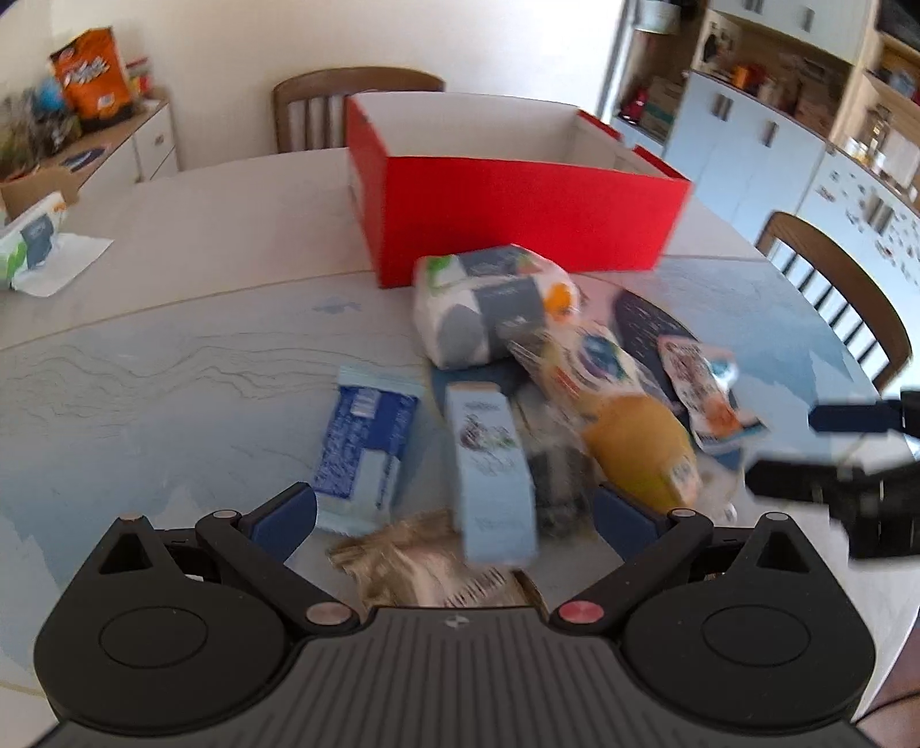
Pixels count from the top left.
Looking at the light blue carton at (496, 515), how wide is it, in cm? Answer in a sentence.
In reality, the light blue carton at (496, 515) is 3.4 cm wide.
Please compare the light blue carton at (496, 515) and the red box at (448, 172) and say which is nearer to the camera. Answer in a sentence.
Comparing the light blue carton at (496, 515) and the red box at (448, 172), the smaller distance from the camera belongs to the light blue carton.
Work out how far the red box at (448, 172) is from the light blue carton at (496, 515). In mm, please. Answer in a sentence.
The estimated distance from the light blue carton at (496, 515) to the red box at (448, 172) is 218 mm.
